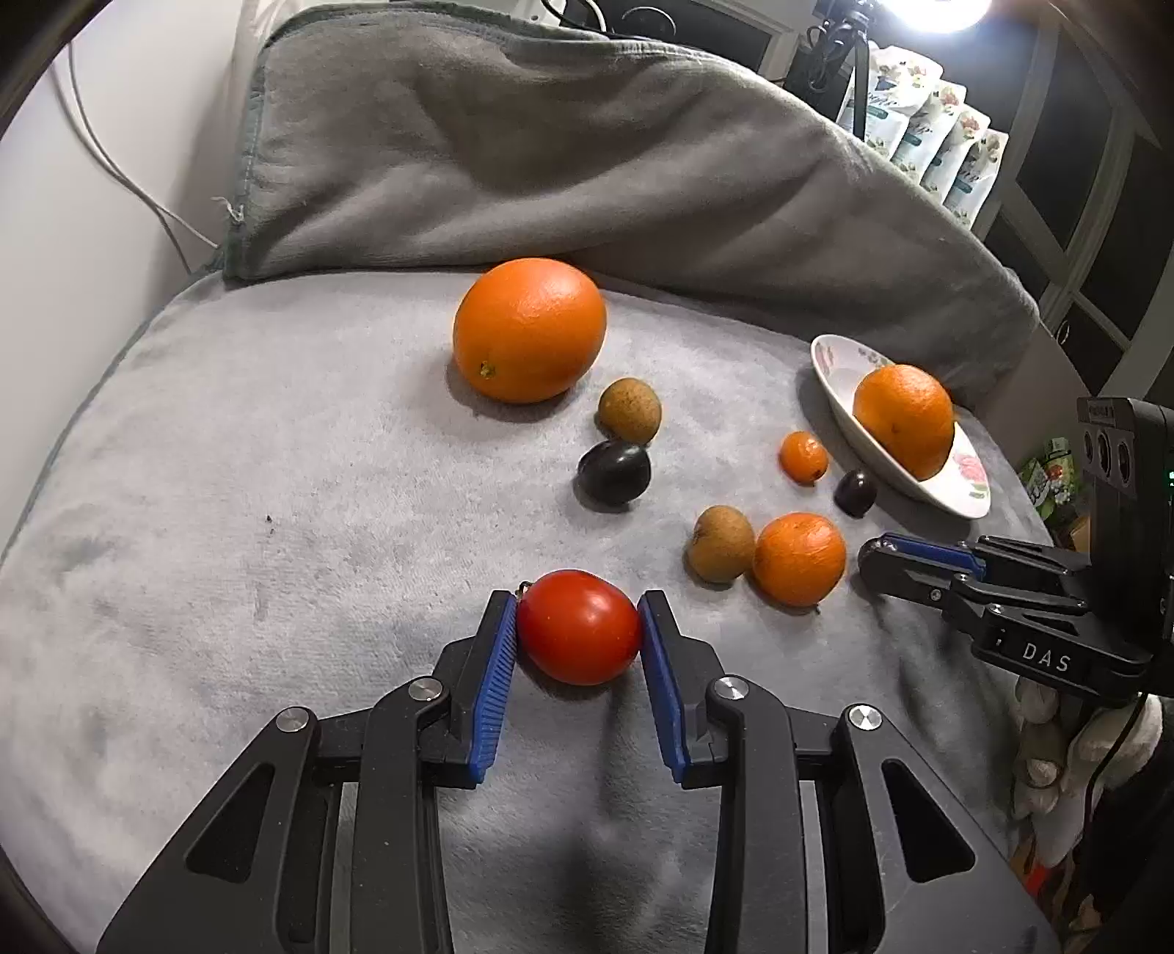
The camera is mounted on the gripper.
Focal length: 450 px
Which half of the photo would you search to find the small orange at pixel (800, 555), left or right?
right
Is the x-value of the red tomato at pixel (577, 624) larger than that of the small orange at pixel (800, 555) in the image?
no
